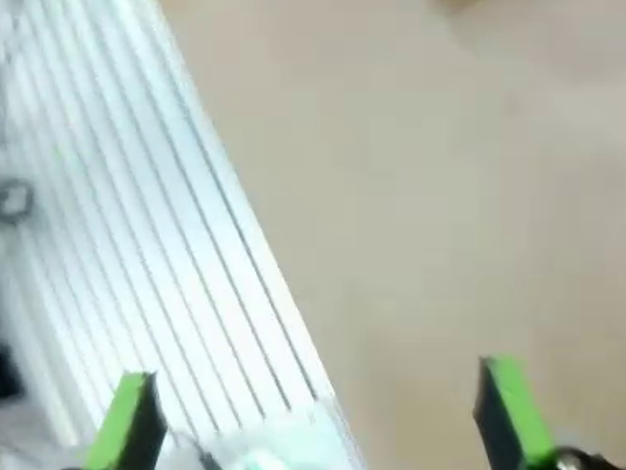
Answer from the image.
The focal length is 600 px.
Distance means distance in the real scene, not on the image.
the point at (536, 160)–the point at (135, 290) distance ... 17.0 inches
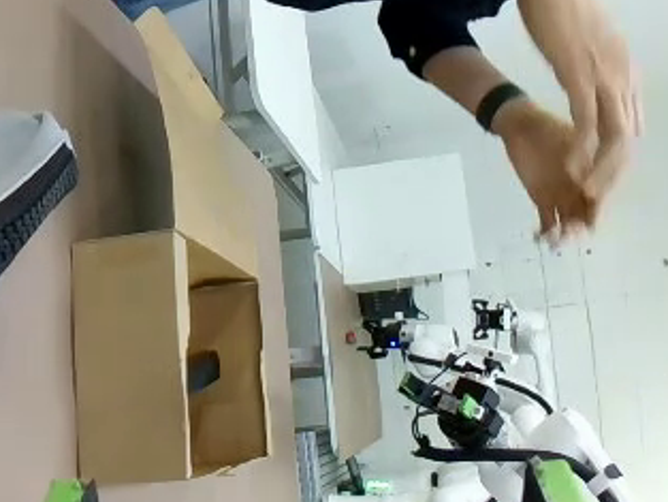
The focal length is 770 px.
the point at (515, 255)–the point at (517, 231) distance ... 4.2 inches
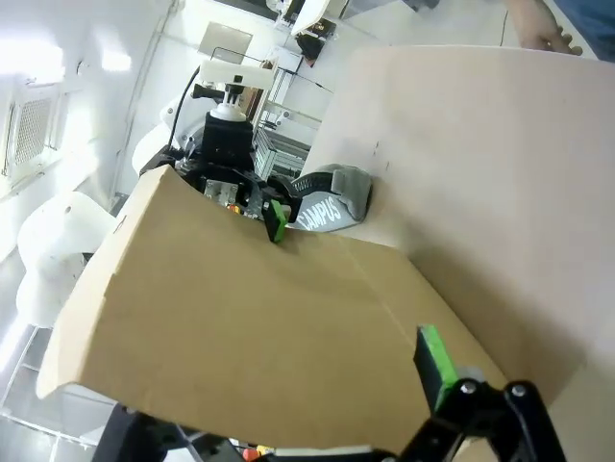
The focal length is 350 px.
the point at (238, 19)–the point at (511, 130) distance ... 222.8 inches
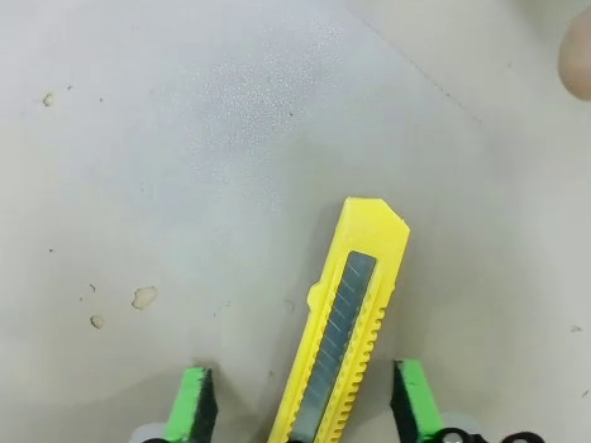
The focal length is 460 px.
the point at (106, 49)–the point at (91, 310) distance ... 3.6 inches
